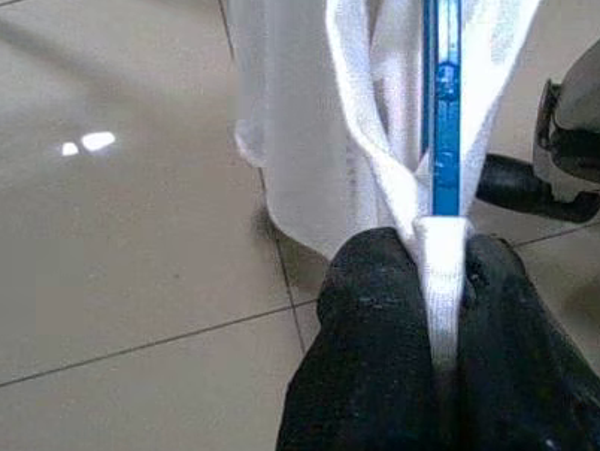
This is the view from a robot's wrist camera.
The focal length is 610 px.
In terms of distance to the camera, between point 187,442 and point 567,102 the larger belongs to point 187,442.
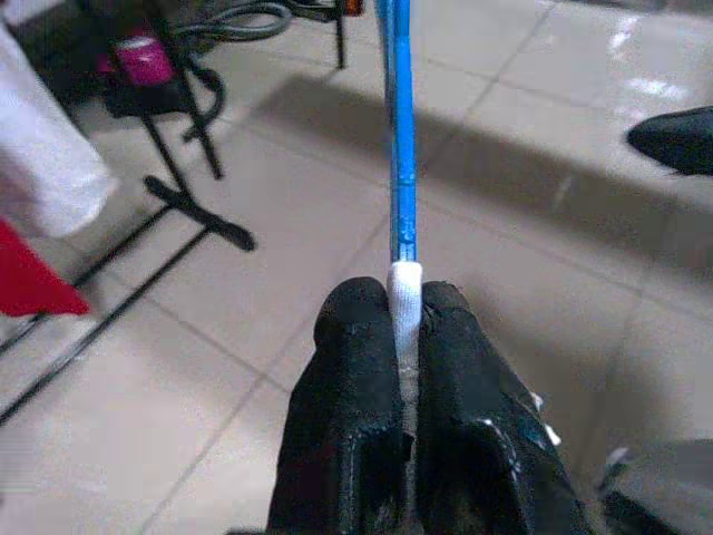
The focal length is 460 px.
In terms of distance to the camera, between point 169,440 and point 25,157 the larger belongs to point 169,440.
